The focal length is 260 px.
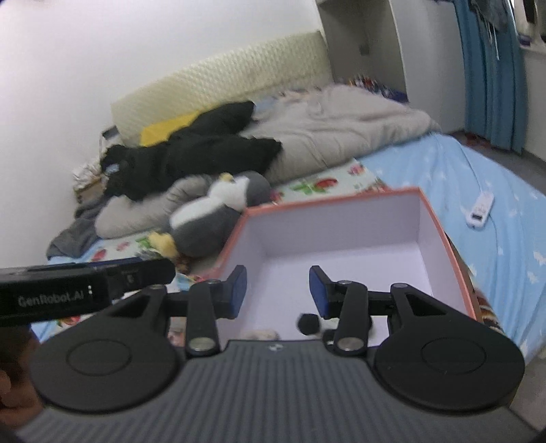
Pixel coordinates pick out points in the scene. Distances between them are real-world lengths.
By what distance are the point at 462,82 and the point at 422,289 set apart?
7.307ft

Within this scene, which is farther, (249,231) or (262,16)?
(262,16)

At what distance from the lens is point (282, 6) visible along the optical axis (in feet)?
5.08

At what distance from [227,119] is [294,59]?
3.875ft

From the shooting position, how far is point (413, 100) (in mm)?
1603

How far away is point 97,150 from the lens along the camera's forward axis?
5.867 feet

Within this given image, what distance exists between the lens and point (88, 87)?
156.3 centimetres

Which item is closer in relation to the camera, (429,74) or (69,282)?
(69,282)

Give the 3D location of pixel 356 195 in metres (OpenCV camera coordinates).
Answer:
(0.131, -0.027, 0.402)

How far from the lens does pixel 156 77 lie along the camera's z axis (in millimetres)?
1702

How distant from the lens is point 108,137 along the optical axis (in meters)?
1.85

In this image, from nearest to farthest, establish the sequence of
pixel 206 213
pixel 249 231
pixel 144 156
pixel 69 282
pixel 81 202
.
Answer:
pixel 69 282, pixel 249 231, pixel 206 213, pixel 144 156, pixel 81 202

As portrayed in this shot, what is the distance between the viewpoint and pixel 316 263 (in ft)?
1.50

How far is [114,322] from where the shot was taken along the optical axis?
0.202ft

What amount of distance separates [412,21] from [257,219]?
1920mm

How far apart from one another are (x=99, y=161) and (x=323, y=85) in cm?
194.9

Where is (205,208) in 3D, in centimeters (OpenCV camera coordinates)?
(-15.7, -0.8, 54.3)

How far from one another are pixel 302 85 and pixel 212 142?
4.668ft

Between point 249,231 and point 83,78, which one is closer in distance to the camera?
point 249,231

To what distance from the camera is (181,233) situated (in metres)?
0.49

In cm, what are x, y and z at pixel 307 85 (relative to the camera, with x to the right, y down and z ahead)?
(24.1, -100.6, 182.7)

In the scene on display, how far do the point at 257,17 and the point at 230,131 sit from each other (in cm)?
138.4

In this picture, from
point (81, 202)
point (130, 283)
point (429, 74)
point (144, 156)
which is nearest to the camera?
point (130, 283)
